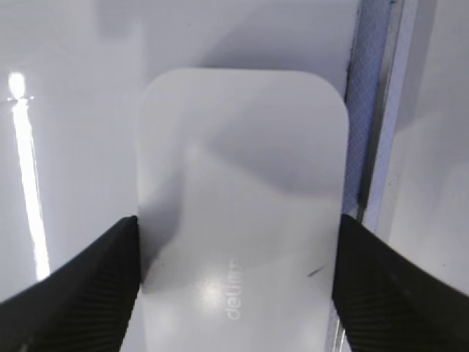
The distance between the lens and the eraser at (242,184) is 10.5 cm.
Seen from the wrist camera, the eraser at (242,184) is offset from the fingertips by 0.3 cm to the right.
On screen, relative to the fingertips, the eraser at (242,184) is higher.
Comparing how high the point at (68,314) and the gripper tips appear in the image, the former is lower.
